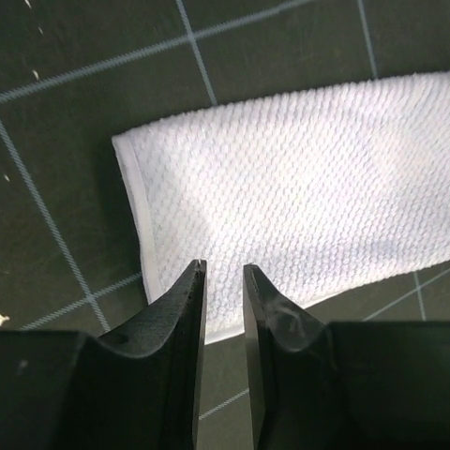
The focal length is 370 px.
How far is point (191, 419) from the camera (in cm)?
10.0
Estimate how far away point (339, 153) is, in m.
0.22
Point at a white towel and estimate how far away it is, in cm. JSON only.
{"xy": [347, 187], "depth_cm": 22.5}
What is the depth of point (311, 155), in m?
0.21
